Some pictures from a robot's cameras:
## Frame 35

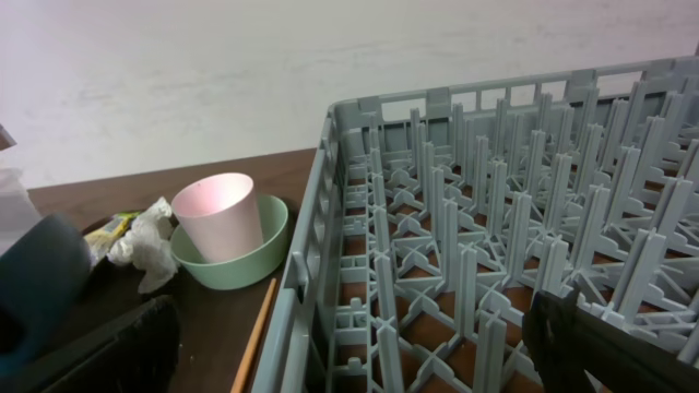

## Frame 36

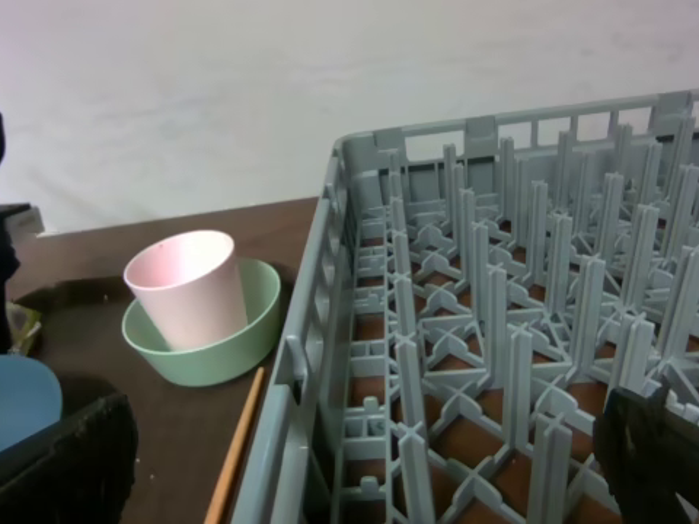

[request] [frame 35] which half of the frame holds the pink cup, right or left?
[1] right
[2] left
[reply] 2
